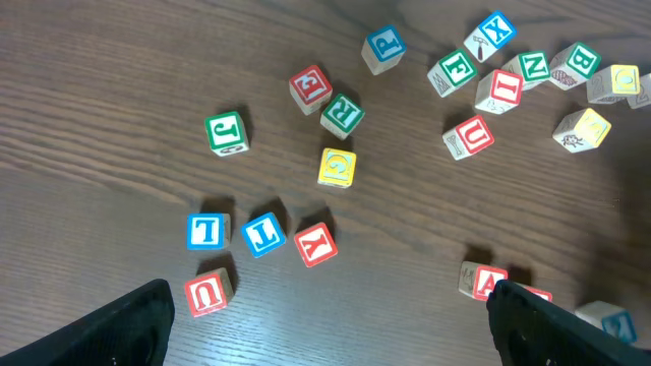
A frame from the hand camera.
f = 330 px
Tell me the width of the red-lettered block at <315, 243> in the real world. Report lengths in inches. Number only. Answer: 1.2
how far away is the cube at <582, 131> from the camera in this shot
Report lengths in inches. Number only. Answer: 12.4
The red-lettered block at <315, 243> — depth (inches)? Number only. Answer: 11.3
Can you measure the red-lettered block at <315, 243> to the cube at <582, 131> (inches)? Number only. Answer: 10.9
